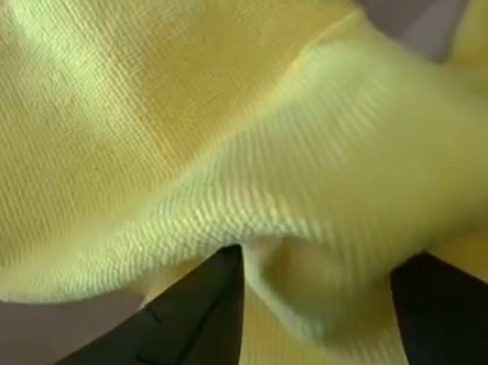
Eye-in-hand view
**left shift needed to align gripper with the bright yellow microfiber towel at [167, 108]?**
Yes.

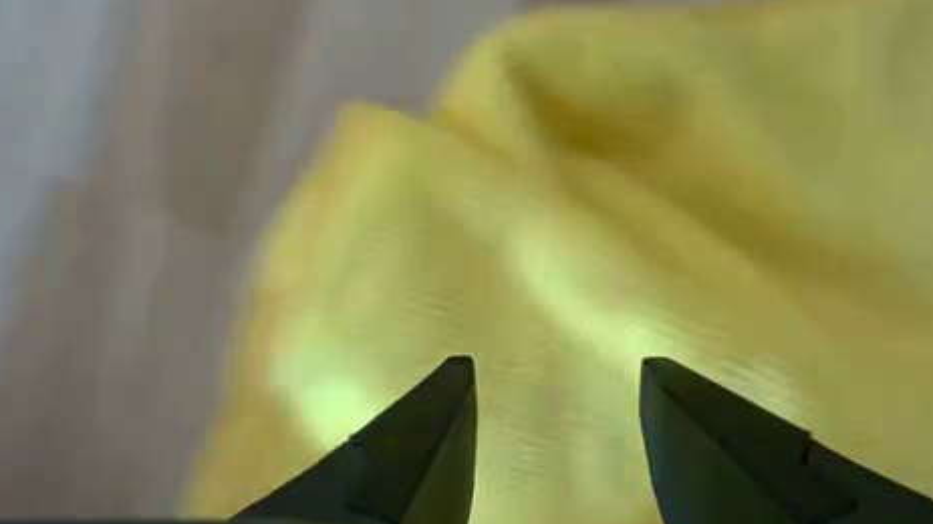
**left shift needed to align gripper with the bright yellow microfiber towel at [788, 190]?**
No.

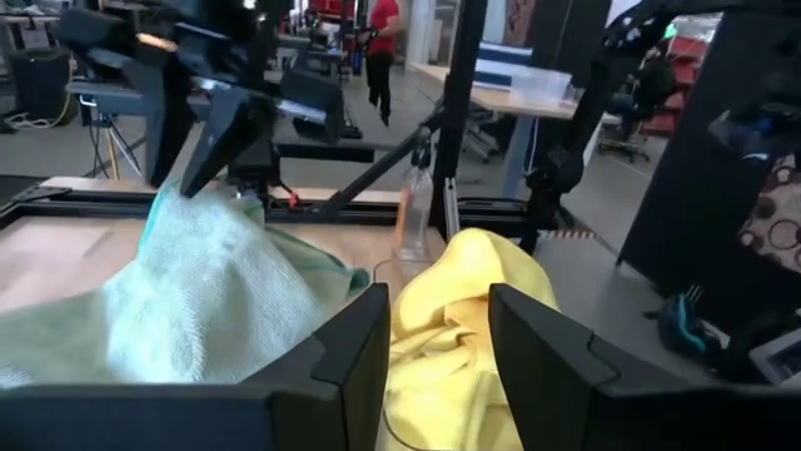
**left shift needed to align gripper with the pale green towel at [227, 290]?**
Yes.

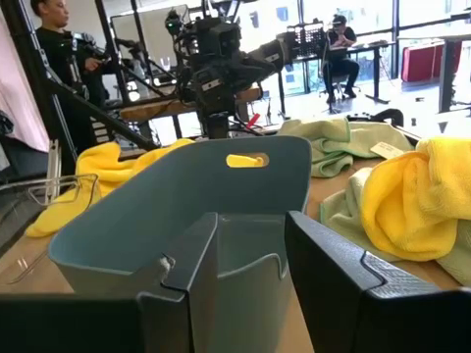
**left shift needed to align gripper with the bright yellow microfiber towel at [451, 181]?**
No.

